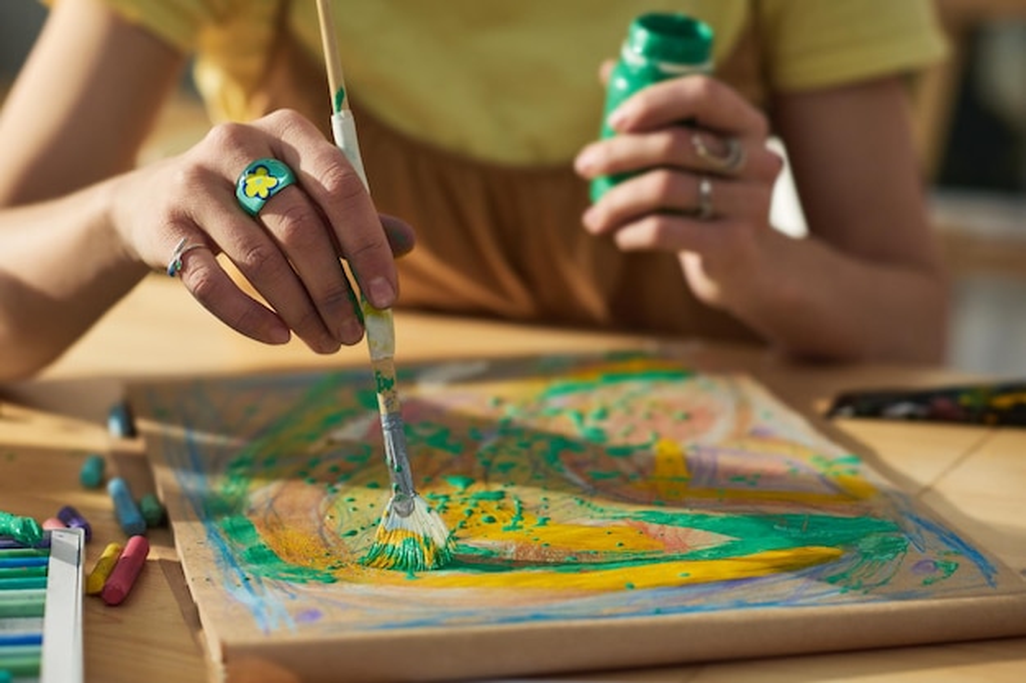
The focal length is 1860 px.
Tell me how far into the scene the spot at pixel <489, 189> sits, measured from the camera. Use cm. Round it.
The camera is 85 centimeters from the spot at pixel <489, 189>.
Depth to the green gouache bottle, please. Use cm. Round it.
Somewhere near 71 centimeters.
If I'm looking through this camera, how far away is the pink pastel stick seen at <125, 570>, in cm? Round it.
Roughly 56 centimeters.
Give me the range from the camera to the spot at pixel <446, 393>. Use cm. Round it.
Close to 72 centimeters.
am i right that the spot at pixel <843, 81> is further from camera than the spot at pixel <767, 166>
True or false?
true
